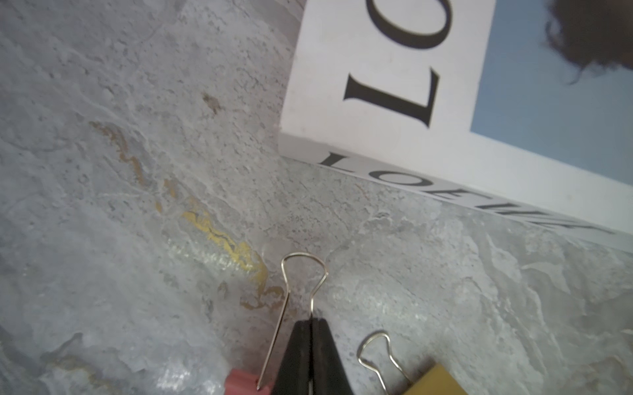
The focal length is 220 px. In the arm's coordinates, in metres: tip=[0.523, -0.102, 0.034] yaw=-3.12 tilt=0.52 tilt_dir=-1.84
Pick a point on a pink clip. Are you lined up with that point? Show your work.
Pink clip: pixel (238, 383)
Spot straight below the gripper: (311, 327)
Error right in the picture ≈ -0.032 m
Error up in the picture ≈ -0.028 m
Picture right, in the arm's axes = (cos(yaw), sin(yaw)) = (cos(-3.12), sin(-3.12)) = (-1.000, -0.022)
Picture up, in the arm's axes = (-sin(yaw), cos(yaw)) = (0.022, -1.000)
Move = error right × picture right + error up × picture up = -0.032 × (-1.000, -0.022) + (-0.028) × (0.022, -1.000) = (0.031, 0.029) m
Target = tip + move = (0.523, -0.102) + (0.031, 0.029) = (0.554, -0.073) m
Distance to move = √(0.031² + 0.029²) = 0.042 m
Lined up (within 0.02 m)? 0.042 ≥ 0.02, so no
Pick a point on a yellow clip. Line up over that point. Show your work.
Yellow clip: pixel (436, 383)
Spot straight below the gripper: (311, 327)
Error right in the picture ≈ 0.067 m
Error up in the picture ≈ -0.036 m
Picture right, in the arm's axes = (cos(yaw), sin(yaw)) = (cos(-3.12), sin(-3.12)) = (-1.000, -0.022)
Picture up, in the arm's axes = (-sin(yaw), cos(yaw)) = (0.022, -1.000)
Move = error right × picture right + error up × picture up = 0.067 × (-1.000, -0.022) + (-0.036) × (0.022, -1.000) = (-0.068, 0.035) m
Target = tip + move = (0.523, -0.102) + (-0.068, 0.035) = (0.455, -0.067) m
Distance to move = √((-0.068)² + 0.035²) = 0.076 m
Lined up already (within 0.02 m)? 0.076 ≥ 0.02, so no
